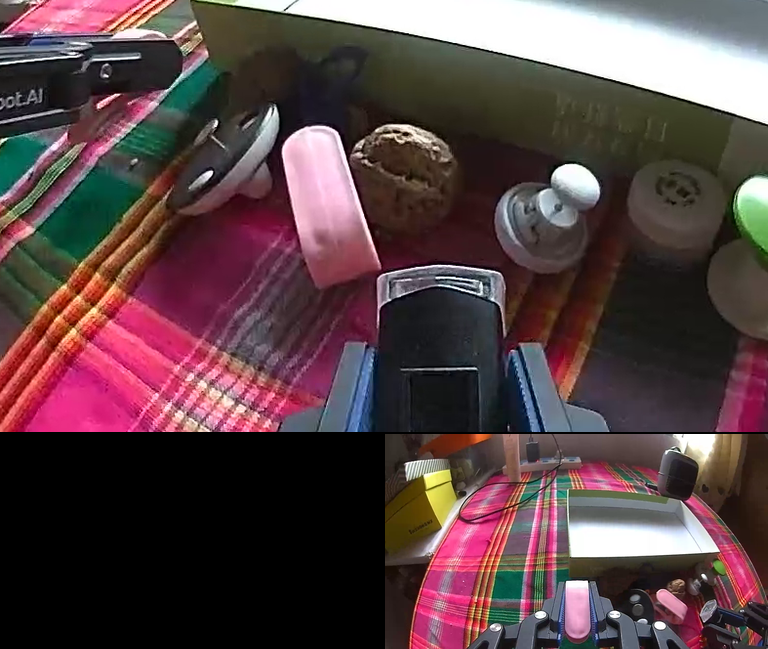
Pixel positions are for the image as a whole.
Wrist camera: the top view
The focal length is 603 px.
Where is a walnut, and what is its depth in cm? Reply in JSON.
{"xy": [405, 175], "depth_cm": 16.1}
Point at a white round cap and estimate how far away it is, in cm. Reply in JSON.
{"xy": [674, 196], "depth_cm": 15.0}
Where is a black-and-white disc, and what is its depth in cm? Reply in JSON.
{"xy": [232, 161], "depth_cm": 17.0}
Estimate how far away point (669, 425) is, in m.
0.127
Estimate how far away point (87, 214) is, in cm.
19.5
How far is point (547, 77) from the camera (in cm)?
16.5
